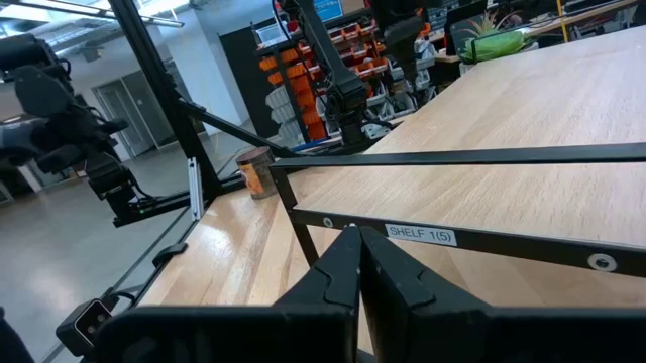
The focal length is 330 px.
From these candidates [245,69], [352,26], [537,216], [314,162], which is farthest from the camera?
[245,69]

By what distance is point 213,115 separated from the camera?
2.487ft

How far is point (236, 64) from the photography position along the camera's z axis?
4722 millimetres

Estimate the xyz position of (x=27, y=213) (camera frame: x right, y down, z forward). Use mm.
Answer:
(-5022, 500, 5448)

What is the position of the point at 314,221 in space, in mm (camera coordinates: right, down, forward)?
(-7, 25, 216)

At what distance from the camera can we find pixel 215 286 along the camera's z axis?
453mm

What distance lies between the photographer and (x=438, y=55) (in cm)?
247.8

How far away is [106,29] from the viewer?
4.66 m

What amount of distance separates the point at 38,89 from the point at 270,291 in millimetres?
639

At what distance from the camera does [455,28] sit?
2281mm

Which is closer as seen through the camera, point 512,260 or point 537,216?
point 537,216

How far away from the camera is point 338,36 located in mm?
2445

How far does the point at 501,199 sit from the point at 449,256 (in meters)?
0.21

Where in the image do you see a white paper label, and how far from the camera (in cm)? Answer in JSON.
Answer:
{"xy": [421, 235], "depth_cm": 16.3}

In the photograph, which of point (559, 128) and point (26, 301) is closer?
point (559, 128)

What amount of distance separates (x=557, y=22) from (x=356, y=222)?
279.7cm

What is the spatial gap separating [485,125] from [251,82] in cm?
489.4

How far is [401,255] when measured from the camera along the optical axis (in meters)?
0.08
